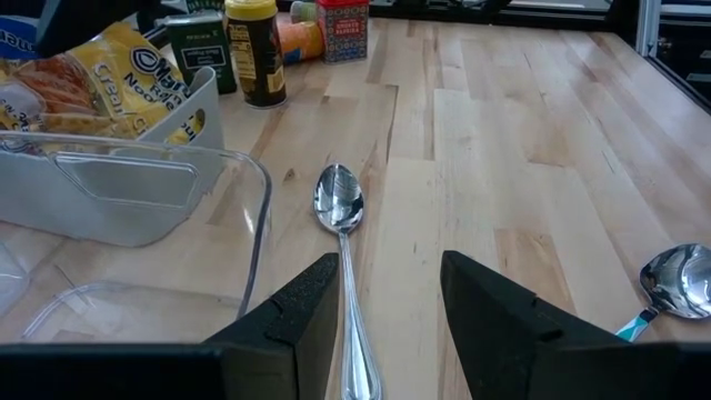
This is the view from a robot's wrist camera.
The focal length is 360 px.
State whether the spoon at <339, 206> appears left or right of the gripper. Left!
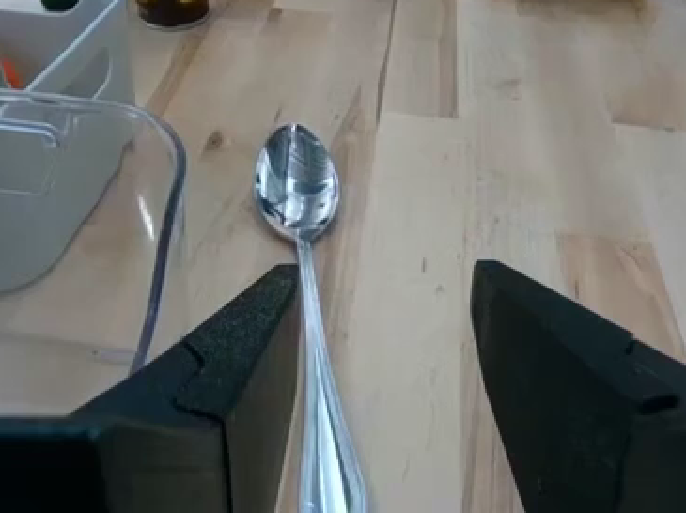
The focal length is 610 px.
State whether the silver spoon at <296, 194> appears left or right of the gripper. Left!
